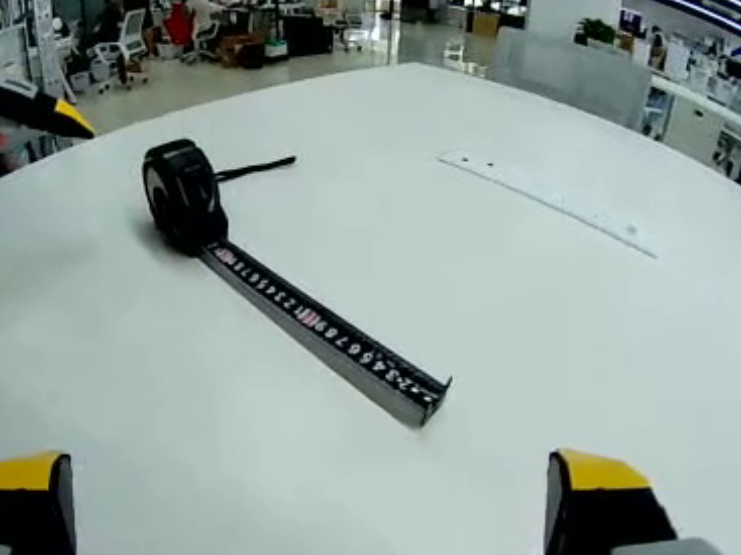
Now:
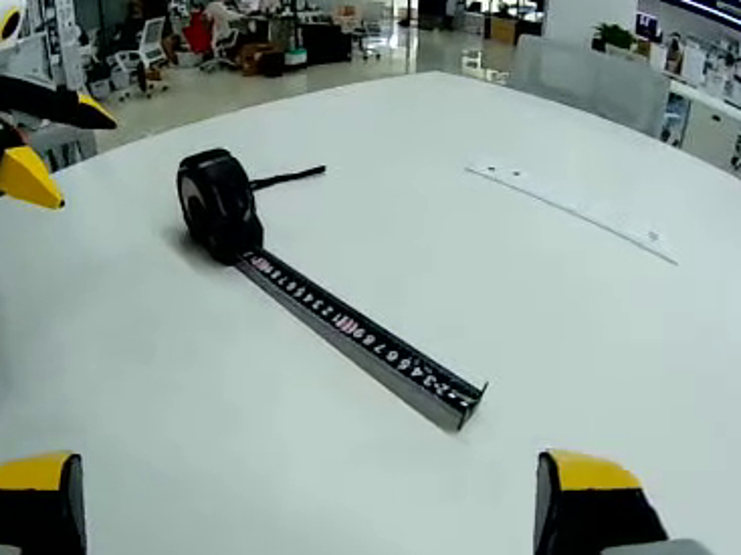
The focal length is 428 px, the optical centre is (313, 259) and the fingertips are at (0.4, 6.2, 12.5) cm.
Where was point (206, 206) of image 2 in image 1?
[170, 197]
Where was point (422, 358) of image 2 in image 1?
[385, 351]
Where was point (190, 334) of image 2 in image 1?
[153, 326]
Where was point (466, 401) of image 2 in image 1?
[429, 396]
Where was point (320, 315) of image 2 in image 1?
[282, 308]
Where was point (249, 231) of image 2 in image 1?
[213, 222]
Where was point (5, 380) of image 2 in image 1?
out of view
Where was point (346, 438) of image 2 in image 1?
[306, 434]
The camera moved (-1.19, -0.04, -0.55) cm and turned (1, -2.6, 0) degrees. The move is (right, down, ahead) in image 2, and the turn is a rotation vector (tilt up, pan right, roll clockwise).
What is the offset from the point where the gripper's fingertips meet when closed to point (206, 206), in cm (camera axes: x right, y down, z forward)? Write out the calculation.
In image 1: (170, 197)
Lens distortion: too large to triangulate
Depth ≈ 34.3 cm
Right of the camera ≈ -8.8 cm
Down from the camera ≈ -4.3 cm
Offset = (right, down, depth) - fingertips = (-8.8, -4.3, 34.3) - (0.4, 6.2, 12.5) = (-9.2, -10.5, 21.8) cm
Between the fingers? no
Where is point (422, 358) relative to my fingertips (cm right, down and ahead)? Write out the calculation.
In image 1: (385, 351)
Lens distortion: too large to triangulate
Depth ≈ 25.5 cm
Right of the camera ≈ 6.8 cm
Down from the camera ≈ 6.1 cm
Offset = (right, down, depth) - fingertips = (6.8, 6.1, 25.5) - (0.4, 6.2, 12.5) = (6.4, -0.1, 13.0) cm
Between the fingers? no
